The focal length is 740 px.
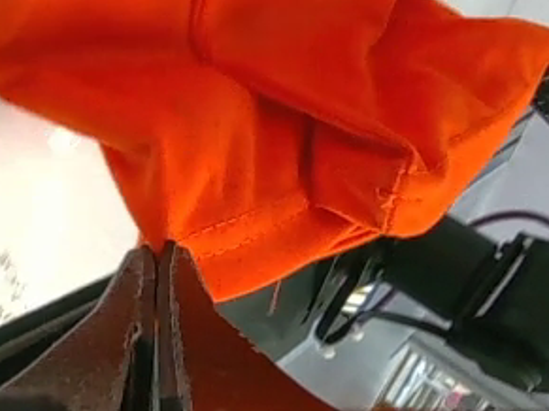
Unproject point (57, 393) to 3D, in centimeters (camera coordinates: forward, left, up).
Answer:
(7.5, 2.2, -1.9)

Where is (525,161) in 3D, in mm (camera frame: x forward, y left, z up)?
(787, -249, 46)

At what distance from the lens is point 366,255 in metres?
0.477

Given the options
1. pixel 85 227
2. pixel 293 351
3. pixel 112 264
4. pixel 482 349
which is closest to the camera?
pixel 85 227

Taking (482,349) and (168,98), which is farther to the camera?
(482,349)

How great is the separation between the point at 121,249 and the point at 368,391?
650mm

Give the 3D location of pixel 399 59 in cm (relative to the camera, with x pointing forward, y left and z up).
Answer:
(24.2, -3.9, 4.7)

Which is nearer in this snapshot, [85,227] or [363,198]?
[363,198]

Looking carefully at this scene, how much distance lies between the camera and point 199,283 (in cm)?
11.9

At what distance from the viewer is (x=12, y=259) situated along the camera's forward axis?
0.207 m

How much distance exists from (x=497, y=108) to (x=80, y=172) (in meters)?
0.128

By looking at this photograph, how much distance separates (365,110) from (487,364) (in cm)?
30.4

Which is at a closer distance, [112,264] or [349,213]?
[349,213]

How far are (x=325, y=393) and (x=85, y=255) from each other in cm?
46.0

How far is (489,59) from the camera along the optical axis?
0.248 meters

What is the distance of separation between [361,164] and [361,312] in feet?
1.060

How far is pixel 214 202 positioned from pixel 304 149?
0.150 ft

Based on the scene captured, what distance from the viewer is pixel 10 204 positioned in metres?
0.194

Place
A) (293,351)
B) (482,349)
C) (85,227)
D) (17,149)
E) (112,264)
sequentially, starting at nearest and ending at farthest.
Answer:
(17,149) → (85,227) → (112,264) → (482,349) → (293,351)

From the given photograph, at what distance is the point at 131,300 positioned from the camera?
10.8 cm

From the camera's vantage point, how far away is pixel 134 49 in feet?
0.616

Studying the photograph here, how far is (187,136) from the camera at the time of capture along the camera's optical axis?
0.523 feet

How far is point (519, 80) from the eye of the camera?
9.69 inches
